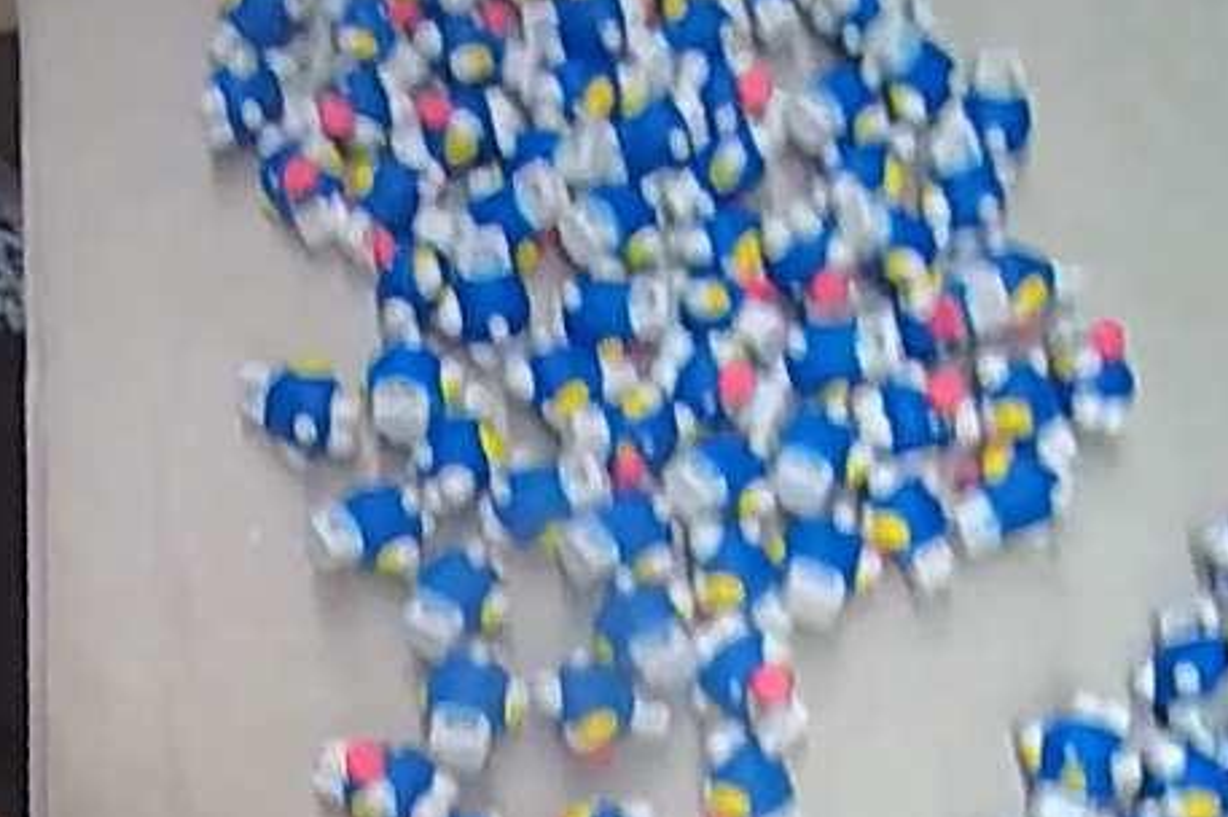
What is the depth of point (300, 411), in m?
0.248
